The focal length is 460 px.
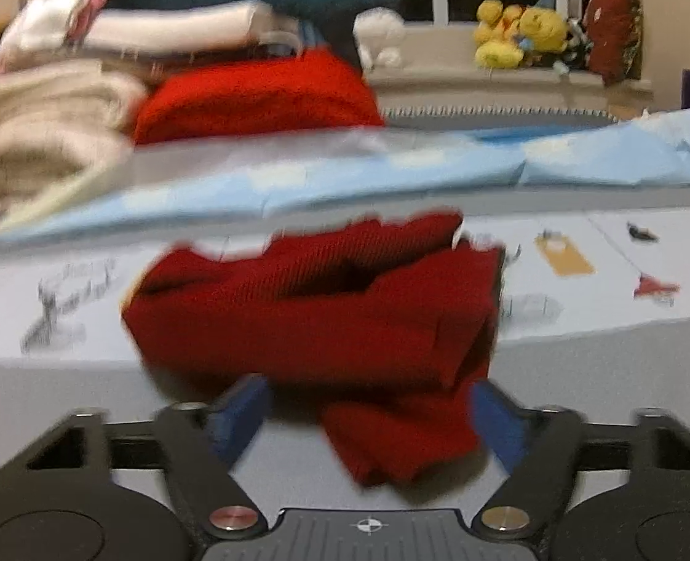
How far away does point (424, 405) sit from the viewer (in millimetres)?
348

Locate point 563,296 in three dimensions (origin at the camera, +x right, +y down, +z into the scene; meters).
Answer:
(0.266, 0.020, 0.518)

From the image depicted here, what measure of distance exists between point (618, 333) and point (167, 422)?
0.493 meters

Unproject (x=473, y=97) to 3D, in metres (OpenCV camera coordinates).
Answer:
(0.414, -0.598, 1.379)

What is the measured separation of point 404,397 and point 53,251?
0.809m

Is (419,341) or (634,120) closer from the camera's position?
(419,341)

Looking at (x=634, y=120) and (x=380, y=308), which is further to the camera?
(x=634, y=120)

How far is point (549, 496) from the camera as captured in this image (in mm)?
60

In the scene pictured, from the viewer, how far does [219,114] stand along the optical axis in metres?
0.919

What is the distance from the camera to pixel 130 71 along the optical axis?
972 mm

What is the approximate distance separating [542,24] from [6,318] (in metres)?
1.676

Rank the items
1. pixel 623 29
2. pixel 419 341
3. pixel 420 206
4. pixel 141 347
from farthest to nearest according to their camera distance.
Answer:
pixel 623 29 > pixel 420 206 > pixel 141 347 > pixel 419 341

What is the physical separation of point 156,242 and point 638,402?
2.521 ft

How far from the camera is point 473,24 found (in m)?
1.987

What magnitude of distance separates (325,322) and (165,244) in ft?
1.598

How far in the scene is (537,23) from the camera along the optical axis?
1.287 meters

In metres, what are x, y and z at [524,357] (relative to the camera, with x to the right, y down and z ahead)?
(0.183, 0.078, 0.440)

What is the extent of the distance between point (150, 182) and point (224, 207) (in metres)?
0.232

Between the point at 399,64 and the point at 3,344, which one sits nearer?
the point at 3,344

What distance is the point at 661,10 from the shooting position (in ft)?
3.558

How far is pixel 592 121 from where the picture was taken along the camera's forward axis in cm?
123.9

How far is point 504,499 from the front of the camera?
0.200 ft

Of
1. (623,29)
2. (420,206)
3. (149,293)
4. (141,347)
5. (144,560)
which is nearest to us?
(144,560)
